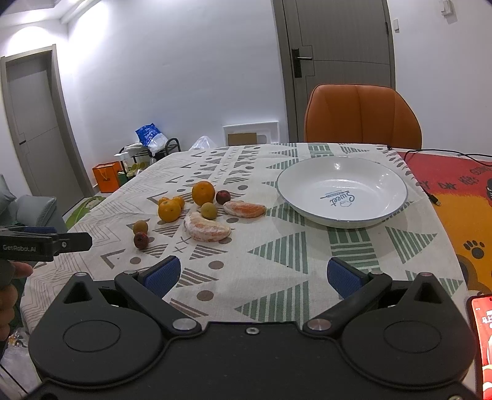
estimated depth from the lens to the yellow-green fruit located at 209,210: 0.351 metres
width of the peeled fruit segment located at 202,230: 0.034 metres
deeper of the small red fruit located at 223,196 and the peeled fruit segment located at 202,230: the small red fruit
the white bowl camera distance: 0.367 metres
